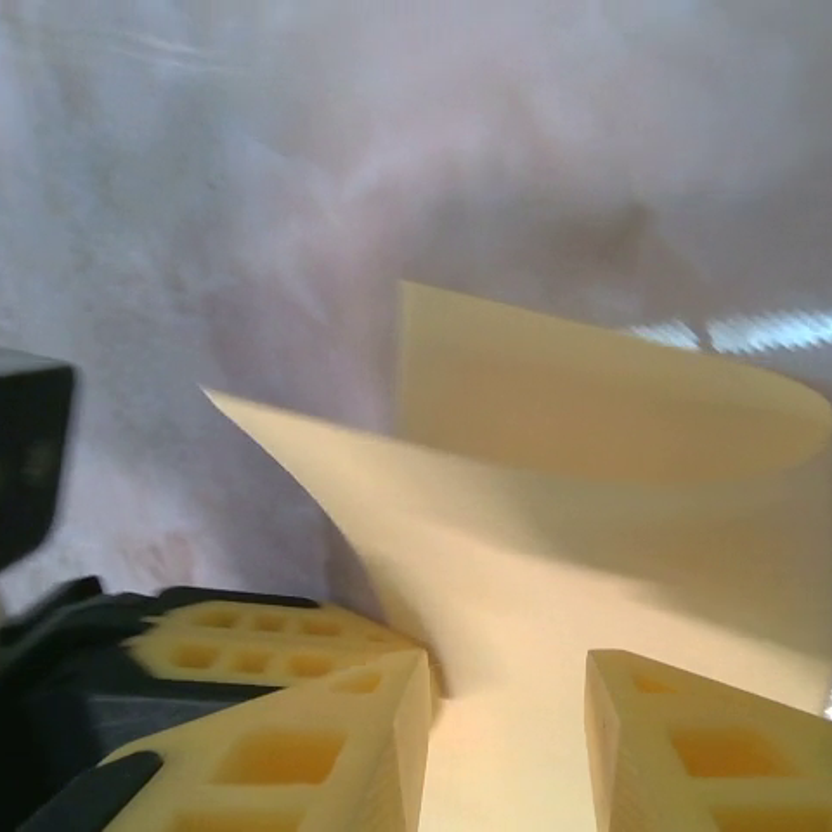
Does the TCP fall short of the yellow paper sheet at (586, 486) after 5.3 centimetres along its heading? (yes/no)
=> no
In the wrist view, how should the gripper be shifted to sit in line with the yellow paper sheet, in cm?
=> 1.3 to the right and 1.3 up
